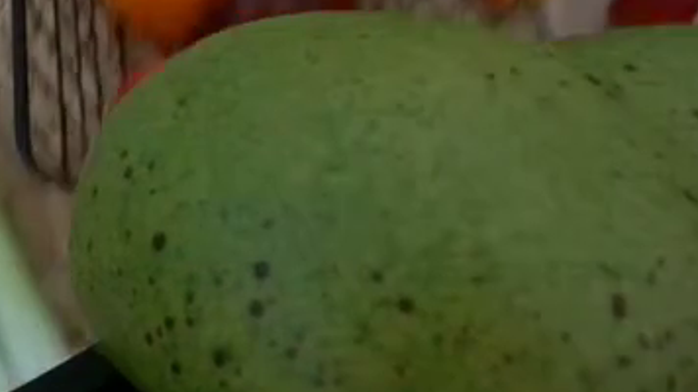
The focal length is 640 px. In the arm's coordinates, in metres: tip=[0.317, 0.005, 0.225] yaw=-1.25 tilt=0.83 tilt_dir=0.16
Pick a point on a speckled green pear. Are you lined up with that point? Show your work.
Speckled green pear: at (440, 294)
Going straight down, the gripper lands at: (384, 353)
Error right in the picture ≈ -0.008 m (measured in the arm's xy plane; from this camera angle, the point appears right of the landing spot)
Error up in the picture ≈ -0.010 m (measured in the arm's xy plane; from this camera angle, the point appears above the landing spot)
Picture right, in the arm's axes = (cos(yaw), sin(yaw)) = (cos(-1.25), sin(-1.25)) = (0.315, -0.949)
Picture up, in the arm's axes = (-sin(yaw), cos(yaw)) = (0.949, 0.315)
Move = error right × picture right + error up × picture up = -0.008 × (0.315, -0.949) + (-0.010) × (0.949, 0.315) = (-0.012, 0.004) m
Target = tip + move = (0.317, 0.005) + (-0.012, 0.004) = (0.305, 0.009) m
Length of the move = √((-0.012)² + 0.004²) = 0.013 m
Lined up (within 0.02 m)? 0.013 < 0.02, so yes
